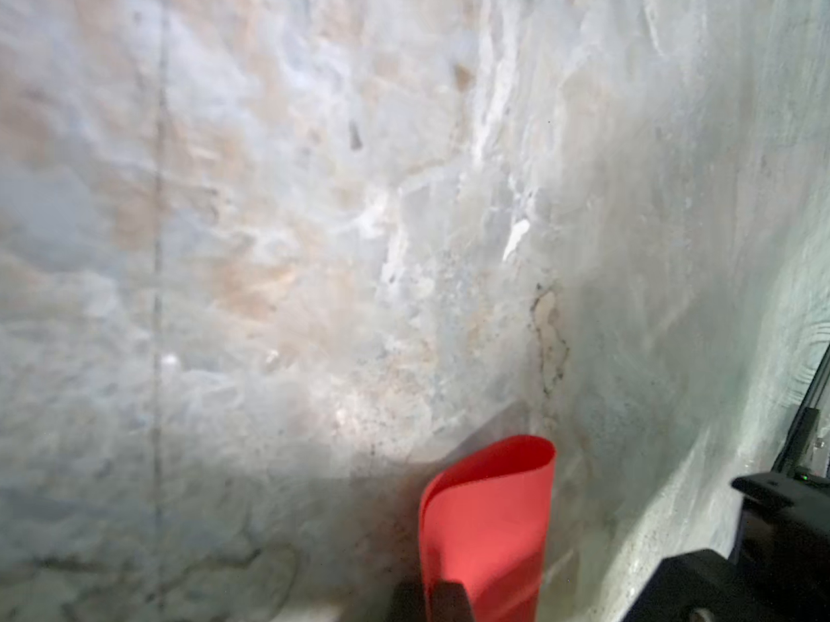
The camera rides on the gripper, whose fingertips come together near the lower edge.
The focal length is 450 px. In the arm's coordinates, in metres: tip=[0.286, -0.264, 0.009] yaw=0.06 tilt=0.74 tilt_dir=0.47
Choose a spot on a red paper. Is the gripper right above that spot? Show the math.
Red paper: pixel (487, 511)
Spot straight below the gripper: (409, 588)
Offset right in the picture ≈ 0.021 m
Offset up in the picture ≈ 0.012 m
Picture right, in the arm's axes = (cos(yaw), sin(yaw)) = (cos(0.06), sin(0.06)) = (0.998, 0.060)
Picture up, in the arm's axes = (-sin(yaw), cos(yaw)) = (-0.060, 0.998)
Move = offset right · picture right + offset up · picture up = 0.021 · (0.998, 0.060) + 0.012 · (-0.060, 0.998) = (0.020, 0.013) m
New position = tip + move = (0.286, -0.264) + (0.020, 0.013) = (0.306, -0.251) m
Distance to move = √(0.020² + 0.013²) = 0.024 m
Lined up (within 0.02 m)? 0.024 ≥ 0.02, so no
